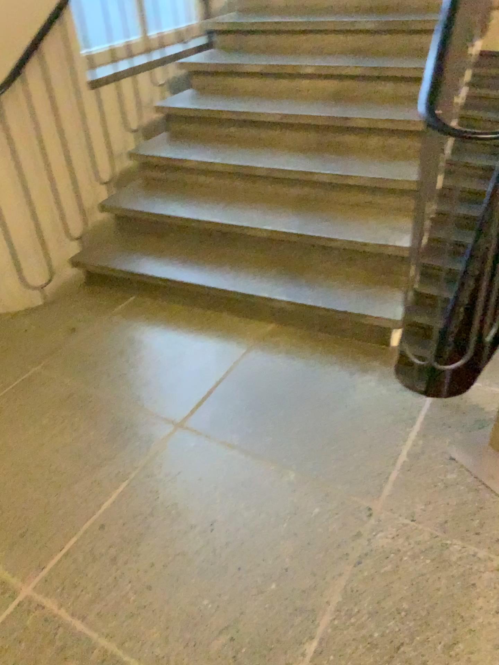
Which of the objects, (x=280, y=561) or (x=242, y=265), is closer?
(x=280, y=561)

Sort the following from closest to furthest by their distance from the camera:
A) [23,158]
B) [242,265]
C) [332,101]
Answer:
[242,265], [23,158], [332,101]

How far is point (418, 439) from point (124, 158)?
2393mm

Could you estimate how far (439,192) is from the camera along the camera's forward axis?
5.83 ft

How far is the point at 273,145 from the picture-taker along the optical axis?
2.87 meters

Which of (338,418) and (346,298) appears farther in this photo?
(346,298)

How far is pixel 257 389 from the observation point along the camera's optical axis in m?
2.04

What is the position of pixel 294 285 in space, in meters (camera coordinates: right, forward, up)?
(0.19, 2.35, 0.17)

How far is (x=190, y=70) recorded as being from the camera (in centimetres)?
345

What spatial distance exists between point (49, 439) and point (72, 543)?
448mm

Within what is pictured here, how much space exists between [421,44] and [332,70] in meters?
0.46

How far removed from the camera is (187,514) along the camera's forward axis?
1613mm

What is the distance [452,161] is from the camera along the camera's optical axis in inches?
72.4

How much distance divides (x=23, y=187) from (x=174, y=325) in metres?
1.05

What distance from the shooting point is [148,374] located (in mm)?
2156

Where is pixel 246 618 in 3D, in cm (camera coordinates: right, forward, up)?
(0, 136, -73)

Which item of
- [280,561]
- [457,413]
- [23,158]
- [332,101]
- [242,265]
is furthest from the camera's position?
[332,101]

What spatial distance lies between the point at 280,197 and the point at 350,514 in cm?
162

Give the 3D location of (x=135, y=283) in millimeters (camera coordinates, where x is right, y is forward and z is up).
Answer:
(-556, 2691, 207)

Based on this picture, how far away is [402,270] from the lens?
2.31 meters

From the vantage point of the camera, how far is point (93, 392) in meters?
2.08

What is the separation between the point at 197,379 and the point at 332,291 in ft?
2.24
